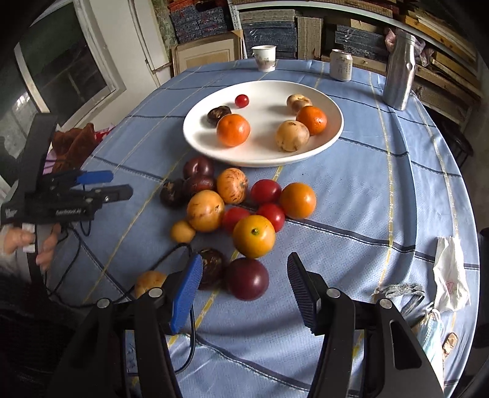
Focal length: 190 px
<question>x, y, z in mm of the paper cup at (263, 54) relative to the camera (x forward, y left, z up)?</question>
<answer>(413, -53, 450)</answer>
